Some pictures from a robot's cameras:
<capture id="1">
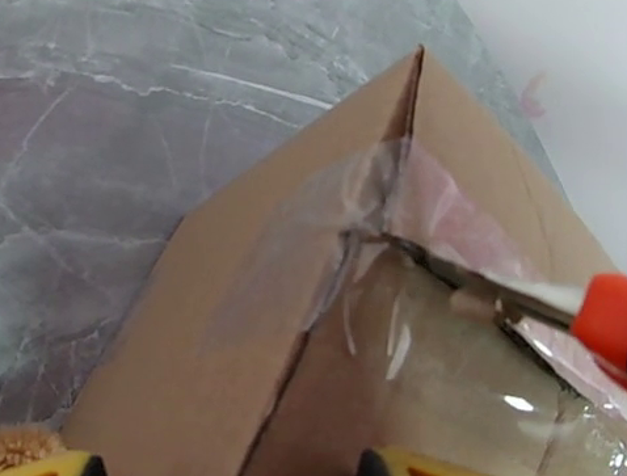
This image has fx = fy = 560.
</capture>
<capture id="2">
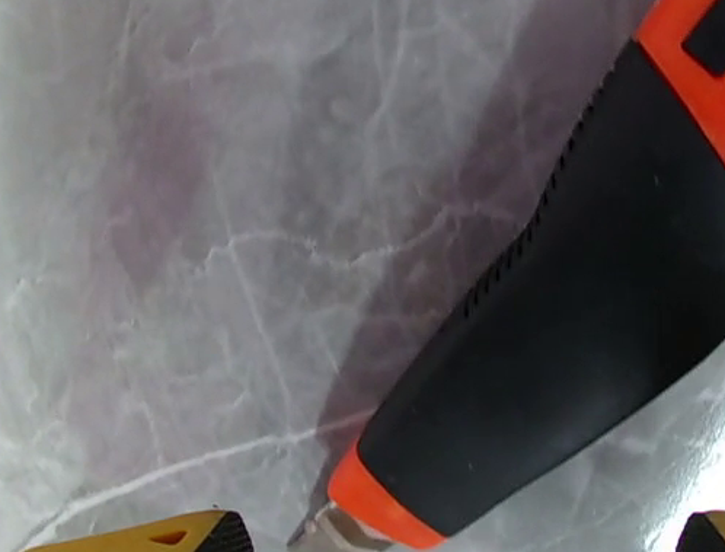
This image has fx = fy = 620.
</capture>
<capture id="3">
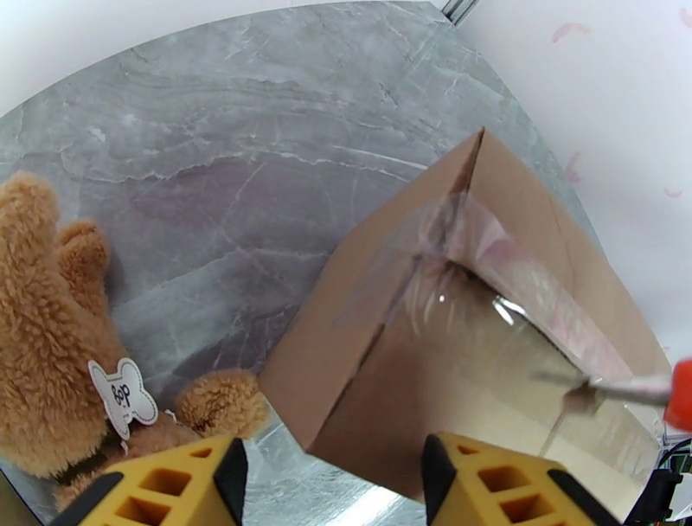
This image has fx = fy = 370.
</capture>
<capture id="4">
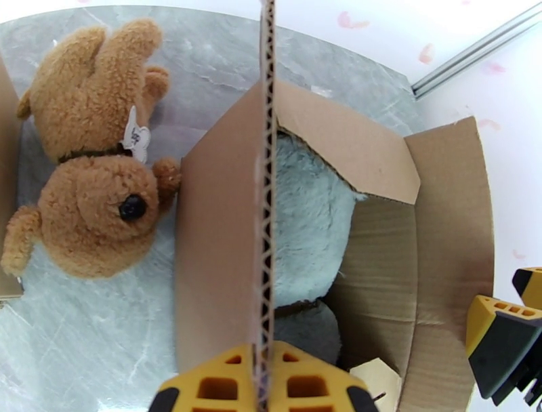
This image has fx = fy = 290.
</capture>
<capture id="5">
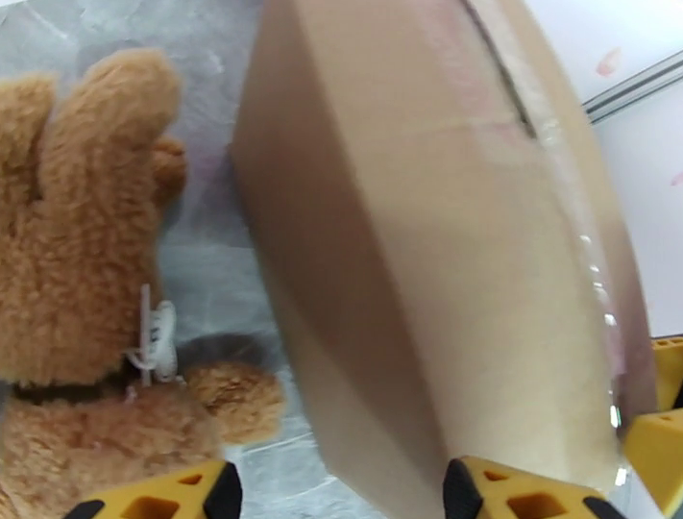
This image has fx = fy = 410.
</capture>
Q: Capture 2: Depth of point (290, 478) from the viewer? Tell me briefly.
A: The depth of point (290, 478) is 15.0 centimeters.
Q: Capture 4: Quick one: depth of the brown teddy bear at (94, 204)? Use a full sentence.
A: The camera is separated from the brown teddy bear at (94, 204) by 17.1 centimeters.
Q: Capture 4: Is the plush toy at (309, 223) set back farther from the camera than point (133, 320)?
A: no
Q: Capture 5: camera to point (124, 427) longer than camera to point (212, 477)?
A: yes
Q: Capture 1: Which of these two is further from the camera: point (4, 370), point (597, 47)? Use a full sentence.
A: Of the pair point (4, 370) and point (597, 47), the one farther out is point (597, 47).
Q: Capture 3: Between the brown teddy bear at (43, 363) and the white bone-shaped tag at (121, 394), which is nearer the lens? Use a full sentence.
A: The white bone-shaped tag at (121, 394) and the brown teddy bear at (43, 363) differ in depth, and the closer of them is the brown teddy bear.
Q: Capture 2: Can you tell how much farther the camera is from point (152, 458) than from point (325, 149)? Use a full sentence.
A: The depth gap between point (325, 149) and the farther point (152, 458) is 5.2 centimeters.
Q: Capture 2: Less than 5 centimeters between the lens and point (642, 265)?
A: no
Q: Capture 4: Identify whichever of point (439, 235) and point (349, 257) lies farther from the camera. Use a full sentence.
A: Seen from the camera, of point (439, 235) and point (349, 257) the further one is point (349, 257).
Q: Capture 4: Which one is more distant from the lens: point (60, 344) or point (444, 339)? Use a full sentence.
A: Looking at point (60, 344) and point (444, 339), the one further back is point (60, 344).
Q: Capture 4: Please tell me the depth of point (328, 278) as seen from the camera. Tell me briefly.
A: The camera's distance to point (328, 278) comes out to 20.2 centimeters.
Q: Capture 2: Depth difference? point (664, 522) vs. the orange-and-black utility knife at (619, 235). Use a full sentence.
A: Point (664, 522) is more remote from the camera than the orange-and-black utility knife at (619, 235) by 4.4 centimeters.
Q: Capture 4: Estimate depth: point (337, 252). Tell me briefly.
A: The distance between the lens and point (337, 252) is 19.6 centimeters.
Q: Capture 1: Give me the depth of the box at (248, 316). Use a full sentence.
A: Looking through the camera, the box at (248, 316) is about 12.7 centimeters away.
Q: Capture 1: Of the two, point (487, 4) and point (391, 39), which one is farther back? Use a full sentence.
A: Of point (487, 4) and point (391, 39), the one with the larger depth is point (487, 4).
